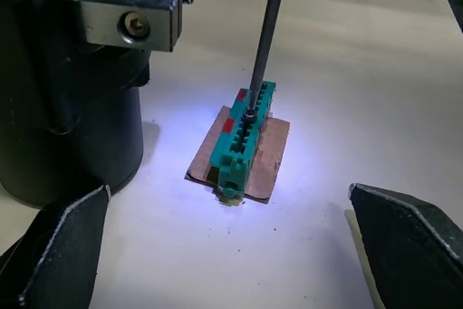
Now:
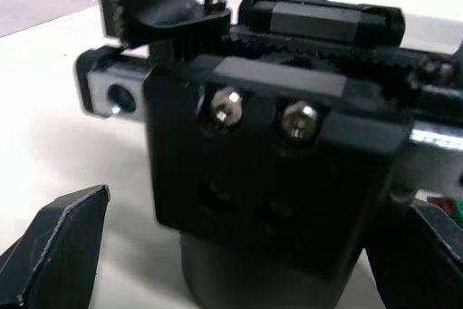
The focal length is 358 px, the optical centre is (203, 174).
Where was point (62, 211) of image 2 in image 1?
on the gripper
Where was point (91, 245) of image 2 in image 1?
on the gripper
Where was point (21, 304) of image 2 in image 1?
on the gripper
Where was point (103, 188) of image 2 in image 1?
on the gripper
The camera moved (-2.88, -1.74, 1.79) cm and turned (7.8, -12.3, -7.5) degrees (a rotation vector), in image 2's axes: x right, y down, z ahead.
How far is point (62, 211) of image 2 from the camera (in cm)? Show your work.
Match in image 1: it moves with the camera, so can't triangulate
Depth by eye ≈ 7.3 cm
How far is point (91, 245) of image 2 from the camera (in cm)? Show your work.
Match in image 1: it moves with the camera, so can't triangulate
Depth by eye ≈ 8.3 cm
